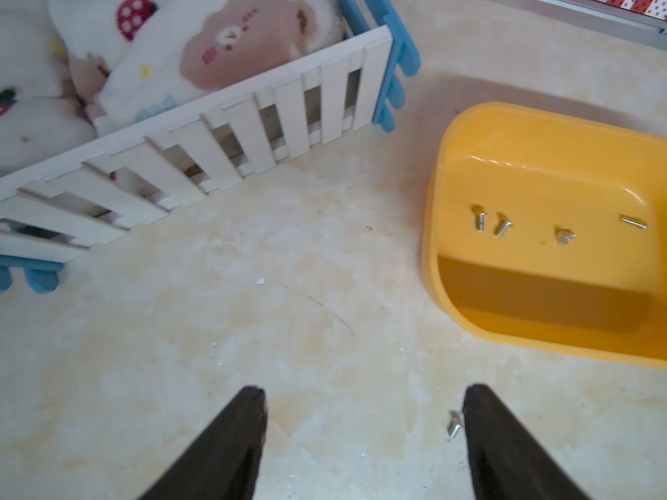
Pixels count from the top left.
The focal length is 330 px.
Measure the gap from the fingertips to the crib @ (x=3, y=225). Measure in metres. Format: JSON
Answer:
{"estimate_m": 0.230}
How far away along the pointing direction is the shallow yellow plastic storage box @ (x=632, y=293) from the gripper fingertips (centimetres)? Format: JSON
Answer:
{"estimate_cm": 17.4}
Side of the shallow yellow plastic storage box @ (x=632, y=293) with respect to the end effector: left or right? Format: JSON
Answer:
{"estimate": "right"}
